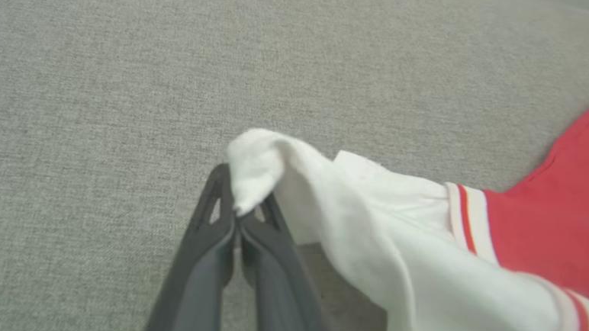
How much distance separates the camera from pixel (246, 212) in inches?
3.2 inches
What's the depth to pixel (457, 157) in inches?
8.3 inches
Can you tell how far pixel (370, 145) is from the camera in inches?
7.8 inches
Can you see whether pixel (267, 100) or pixel (1, 220) is farther from the camera?
pixel (267, 100)
Looking at this photo, what's the depth of pixel (230, 126) in inches?
6.9 inches
What depth does the camera see pixel (203, 145) at in inches?
6.5 inches
